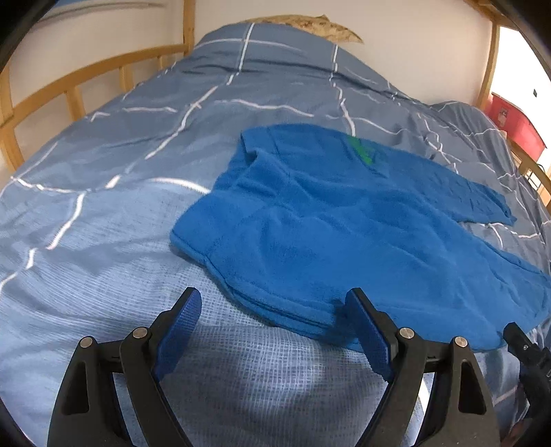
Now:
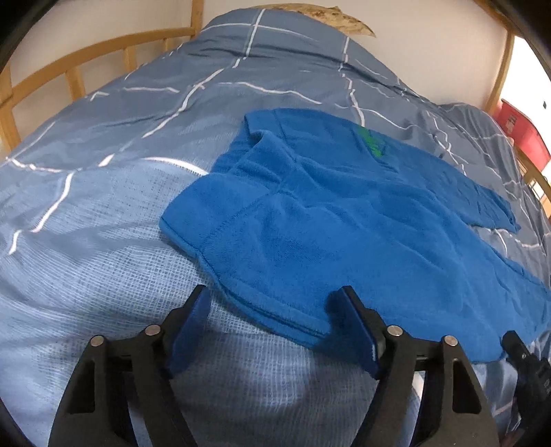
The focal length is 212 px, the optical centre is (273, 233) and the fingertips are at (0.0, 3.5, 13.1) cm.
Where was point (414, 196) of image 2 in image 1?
[403, 200]
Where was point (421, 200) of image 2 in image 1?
[410, 204]
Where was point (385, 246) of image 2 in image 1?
[378, 248]
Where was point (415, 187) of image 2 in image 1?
[404, 191]
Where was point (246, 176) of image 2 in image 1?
[244, 192]
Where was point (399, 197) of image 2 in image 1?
[389, 202]
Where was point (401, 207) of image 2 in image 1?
[391, 211]
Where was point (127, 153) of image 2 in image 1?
[133, 174]
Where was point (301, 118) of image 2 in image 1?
[293, 133]
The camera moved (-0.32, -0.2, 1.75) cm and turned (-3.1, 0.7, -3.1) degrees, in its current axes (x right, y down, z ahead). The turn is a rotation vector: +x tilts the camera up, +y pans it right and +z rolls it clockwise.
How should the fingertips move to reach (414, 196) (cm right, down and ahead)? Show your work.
Match in image 1: (403, 200)
Lens distortion: too large to triangulate
Estimated depth ≈ 16.8 cm
Right of the camera ≈ 13.5 cm
Down from the camera ≈ -3.6 cm
From the fingertips = (right, down, depth) - fingertips = (13.5, -3.6, 16.8) - (0.0, 3.5, 13.1) = (13.5, -7.1, 3.7) cm
Would closing now pinch that exact spot? no
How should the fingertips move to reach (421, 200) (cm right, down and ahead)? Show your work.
Match in image 1: (410, 204)
Lens distortion: too large to triangulate
Estimated depth ≈ 16.5 cm
Right of the camera ≈ 14.2 cm
Down from the camera ≈ -3.1 cm
From the fingertips = (right, down, depth) - fingertips = (14.2, -3.1, 16.5) - (0.0, 3.5, 13.1) = (14.2, -6.6, 3.4) cm
Would closing now pinch that exact spot? no
